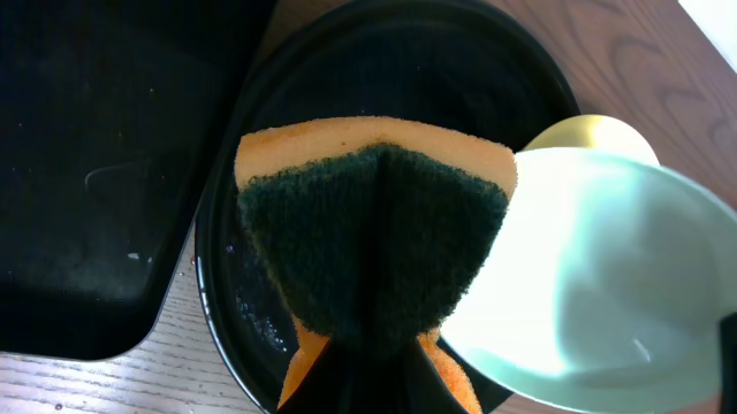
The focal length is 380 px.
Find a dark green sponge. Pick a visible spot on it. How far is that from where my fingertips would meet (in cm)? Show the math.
Where the fingertips would meet: at (367, 339), depth: about 9.5 cm
Dark green sponge: at (372, 222), depth: about 7.0 cm
Ahead = object depth - fingertip depth = 7.0 - 9.5 = -2.5 cm
Right of the fingertips: about 0.1 cm
Down from the fingertips: about -3.1 cm
Total distance = sqrt(ahead^2 + right^2 + down^2) = sqrt((-2.5)^2 + 0.1^2 + (-3.1)^2) = 4.0 cm
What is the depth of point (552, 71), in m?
0.34
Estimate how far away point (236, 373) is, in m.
0.25
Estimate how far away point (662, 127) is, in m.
0.46
